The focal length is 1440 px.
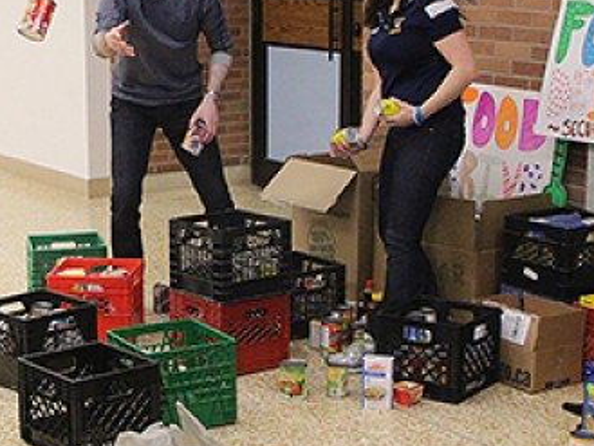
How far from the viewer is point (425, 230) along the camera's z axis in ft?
18.4

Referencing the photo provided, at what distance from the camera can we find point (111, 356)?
455 centimetres

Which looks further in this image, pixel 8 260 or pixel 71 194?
pixel 71 194

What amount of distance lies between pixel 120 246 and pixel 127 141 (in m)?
0.44

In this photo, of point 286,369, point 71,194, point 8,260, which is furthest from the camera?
point 71,194

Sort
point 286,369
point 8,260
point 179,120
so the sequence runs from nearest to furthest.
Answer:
point 286,369
point 179,120
point 8,260

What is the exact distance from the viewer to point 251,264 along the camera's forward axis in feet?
17.2

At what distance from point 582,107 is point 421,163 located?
81cm

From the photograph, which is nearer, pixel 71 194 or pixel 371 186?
pixel 371 186

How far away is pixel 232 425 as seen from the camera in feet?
15.1

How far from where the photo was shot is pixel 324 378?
5.11m

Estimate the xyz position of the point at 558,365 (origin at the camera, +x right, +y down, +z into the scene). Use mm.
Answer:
(903, 493, 5017)

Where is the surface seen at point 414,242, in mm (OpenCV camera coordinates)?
(428, 73, 5280)

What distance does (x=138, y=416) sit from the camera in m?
4.29

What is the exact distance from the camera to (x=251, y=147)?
8912 mm

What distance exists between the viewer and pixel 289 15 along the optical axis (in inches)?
330

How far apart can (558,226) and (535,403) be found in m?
0.73

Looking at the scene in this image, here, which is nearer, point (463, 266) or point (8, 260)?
point (463, 266)

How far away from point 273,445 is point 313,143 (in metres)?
4.10

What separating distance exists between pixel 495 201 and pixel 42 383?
6.54 feet

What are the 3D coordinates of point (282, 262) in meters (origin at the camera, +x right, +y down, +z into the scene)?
(-0.05, 0.15, 5.36)

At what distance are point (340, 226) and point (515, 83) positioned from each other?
94 cm

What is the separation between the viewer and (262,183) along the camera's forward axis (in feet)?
28.7
